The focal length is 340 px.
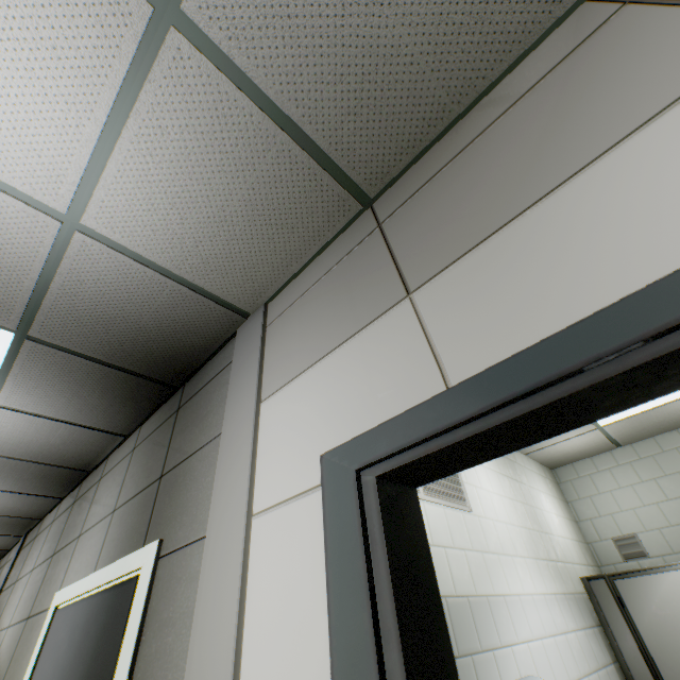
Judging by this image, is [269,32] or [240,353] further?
[240,353]

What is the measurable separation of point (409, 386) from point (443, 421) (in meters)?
0.18

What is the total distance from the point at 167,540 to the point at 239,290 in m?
1.37

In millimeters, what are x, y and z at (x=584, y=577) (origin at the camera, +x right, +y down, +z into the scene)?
(2403, 2330, 3336)

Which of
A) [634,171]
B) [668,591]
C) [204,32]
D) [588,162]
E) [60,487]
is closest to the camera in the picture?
[634,171]

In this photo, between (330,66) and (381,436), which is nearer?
(381,436)

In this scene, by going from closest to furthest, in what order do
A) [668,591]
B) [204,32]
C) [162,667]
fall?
[204,32]
[162,667]
[668,591]

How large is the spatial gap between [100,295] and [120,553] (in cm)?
160

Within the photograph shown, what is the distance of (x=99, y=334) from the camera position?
2137 millimetres

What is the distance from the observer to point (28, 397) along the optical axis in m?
2.57

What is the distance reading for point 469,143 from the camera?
1.31 meters

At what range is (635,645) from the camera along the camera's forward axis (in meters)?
2.94

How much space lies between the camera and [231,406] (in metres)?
1.79

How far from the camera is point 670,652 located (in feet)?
9.11

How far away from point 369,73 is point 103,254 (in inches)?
58.8

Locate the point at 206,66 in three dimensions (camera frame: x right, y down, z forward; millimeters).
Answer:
(-474, -972, 1208)

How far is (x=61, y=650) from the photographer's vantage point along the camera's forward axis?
6.93ft

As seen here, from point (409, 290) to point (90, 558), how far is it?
9.95 feet

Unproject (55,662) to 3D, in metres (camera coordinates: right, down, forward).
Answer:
(-1.75, 1.99, 2.09)

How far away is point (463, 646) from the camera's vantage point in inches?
71.5

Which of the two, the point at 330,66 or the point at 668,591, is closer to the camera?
the point at 330,66

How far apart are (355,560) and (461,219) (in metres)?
1.09

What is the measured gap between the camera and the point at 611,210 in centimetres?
80
